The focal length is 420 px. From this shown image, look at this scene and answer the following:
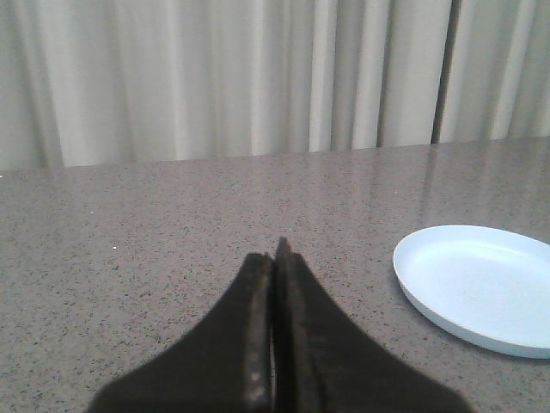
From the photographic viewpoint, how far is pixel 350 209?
22.02 inches

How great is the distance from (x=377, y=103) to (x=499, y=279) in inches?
17.48

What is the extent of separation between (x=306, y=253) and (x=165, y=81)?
0.402 meters

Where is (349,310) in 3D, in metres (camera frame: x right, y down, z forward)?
(0.065, 0.108, 0.374)

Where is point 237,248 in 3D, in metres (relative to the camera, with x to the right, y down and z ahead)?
(-0.043, 0.068, 0.470)

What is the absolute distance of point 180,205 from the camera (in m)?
0.572

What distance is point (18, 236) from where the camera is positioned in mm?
497

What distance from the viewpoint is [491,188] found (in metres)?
0.622

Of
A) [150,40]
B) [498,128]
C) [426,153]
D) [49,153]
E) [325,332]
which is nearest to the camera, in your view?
[325,332]

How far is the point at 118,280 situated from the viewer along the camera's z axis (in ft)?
1.365

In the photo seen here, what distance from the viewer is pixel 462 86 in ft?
2.645

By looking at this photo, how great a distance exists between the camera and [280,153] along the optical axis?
77.6cm

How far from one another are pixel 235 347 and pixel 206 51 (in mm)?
683

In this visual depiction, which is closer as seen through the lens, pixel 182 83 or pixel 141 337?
pixel 141 337

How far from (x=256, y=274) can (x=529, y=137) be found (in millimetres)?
921

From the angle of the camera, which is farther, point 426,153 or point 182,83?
point 426,153

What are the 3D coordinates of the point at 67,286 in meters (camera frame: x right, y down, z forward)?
(-0.199, 0.095, 0.406)

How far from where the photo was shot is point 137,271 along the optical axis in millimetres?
430

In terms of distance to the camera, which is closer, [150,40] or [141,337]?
[141,337]

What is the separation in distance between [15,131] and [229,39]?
37.6 cm

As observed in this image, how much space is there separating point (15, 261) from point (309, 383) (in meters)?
0.474

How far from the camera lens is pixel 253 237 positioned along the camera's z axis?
49.1 cm

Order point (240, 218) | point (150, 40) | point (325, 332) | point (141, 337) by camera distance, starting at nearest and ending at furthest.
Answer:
point (325, 332), point (141, 337), point (240, 218), point (150, 40)
